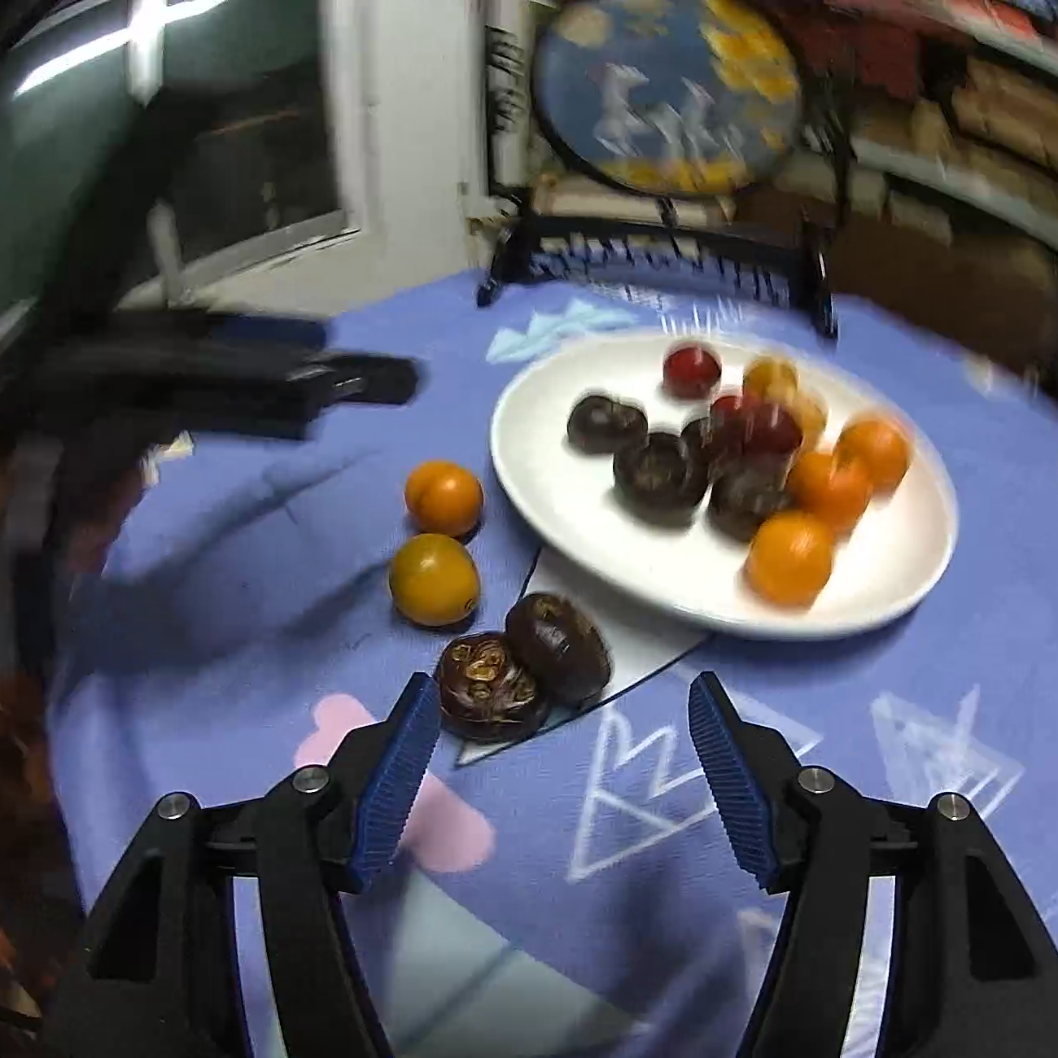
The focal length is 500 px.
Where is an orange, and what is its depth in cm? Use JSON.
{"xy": [791, 556], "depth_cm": 18.3}
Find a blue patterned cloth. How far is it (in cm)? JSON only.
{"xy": [565, 902], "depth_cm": 12.9}
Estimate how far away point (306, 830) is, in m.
0.062
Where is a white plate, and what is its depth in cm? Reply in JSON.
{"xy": [895, 556], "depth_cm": 21.0}
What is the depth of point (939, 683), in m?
0.174
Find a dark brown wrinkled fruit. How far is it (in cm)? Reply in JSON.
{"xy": [556, 640], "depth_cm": 16.2}
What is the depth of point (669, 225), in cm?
45.2
